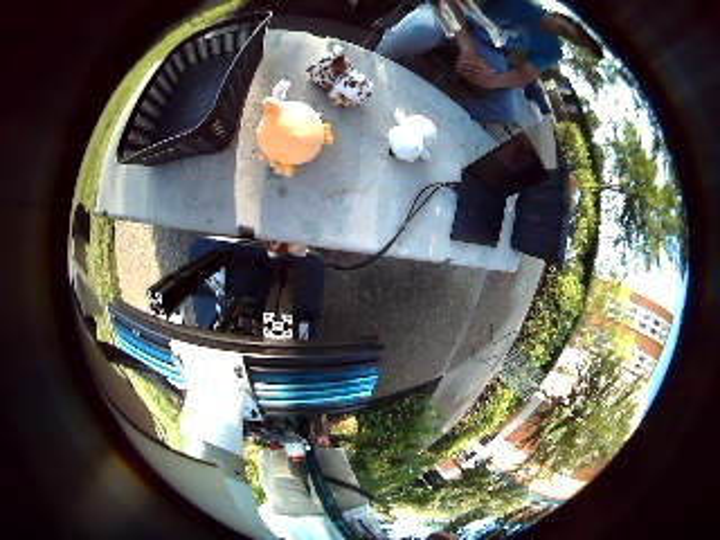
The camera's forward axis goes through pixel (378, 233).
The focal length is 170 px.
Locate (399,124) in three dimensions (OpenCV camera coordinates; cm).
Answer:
(5.8, -31.0, 36.0)

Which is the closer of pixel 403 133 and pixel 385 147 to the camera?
pixel 403 133

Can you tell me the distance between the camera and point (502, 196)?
25.56 inches

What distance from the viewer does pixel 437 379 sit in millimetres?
1778

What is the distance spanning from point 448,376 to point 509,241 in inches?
85.52

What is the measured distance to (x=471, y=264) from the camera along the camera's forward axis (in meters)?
0.66

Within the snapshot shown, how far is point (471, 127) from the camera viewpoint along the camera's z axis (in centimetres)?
51.6

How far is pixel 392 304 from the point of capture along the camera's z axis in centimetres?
118.5

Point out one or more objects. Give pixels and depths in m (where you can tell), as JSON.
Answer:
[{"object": "orange plush", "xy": [291, 133], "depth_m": 0.222}, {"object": "small white plush", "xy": [412, 136], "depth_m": 0.327}, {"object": "black-and-white spotted plush", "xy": [340, 79]}, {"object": "grey table", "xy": [338, 196], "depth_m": 0.380}]

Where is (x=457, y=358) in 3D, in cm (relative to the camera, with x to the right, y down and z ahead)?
(107.8, 144.5, 185.5)

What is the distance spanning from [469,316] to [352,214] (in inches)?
74.66

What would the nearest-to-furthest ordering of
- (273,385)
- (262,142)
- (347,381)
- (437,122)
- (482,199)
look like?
1. (273,385)
2. (262,142)
3. (347,381)
4. (437,122)
5. (482,199)

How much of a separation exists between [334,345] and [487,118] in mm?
1047

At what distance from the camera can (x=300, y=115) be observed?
0.22m

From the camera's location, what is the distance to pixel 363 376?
273mm

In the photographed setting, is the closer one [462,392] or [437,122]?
[437,122]

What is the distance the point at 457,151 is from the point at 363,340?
24.72 inches

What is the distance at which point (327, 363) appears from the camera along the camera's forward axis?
23.7cm
